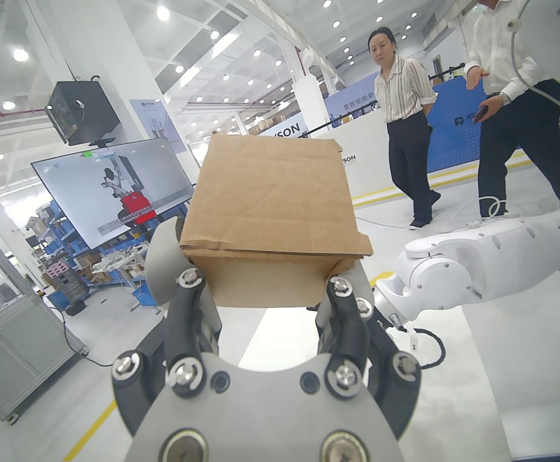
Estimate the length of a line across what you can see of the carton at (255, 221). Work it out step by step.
Real size ≈ 7.6 cm
Opposite edges: (186, 220), (356, 224)
Size in the image = sqrt((356 - 186)^2 + (224 - 220)^2) = 170 px
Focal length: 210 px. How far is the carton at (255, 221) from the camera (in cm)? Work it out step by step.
Distance from the camera = focal length * real size / size in the image = 210 * 7.6 / 170 = 9.4 cm
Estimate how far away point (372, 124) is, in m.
2.435
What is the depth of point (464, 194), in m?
2.063
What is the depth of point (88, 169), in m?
1.787
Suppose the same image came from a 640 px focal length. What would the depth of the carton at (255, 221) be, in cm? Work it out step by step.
Distance from the camera = focal length * real size / size in the image = 640 * 7.6 / 170 = 28.6 cm
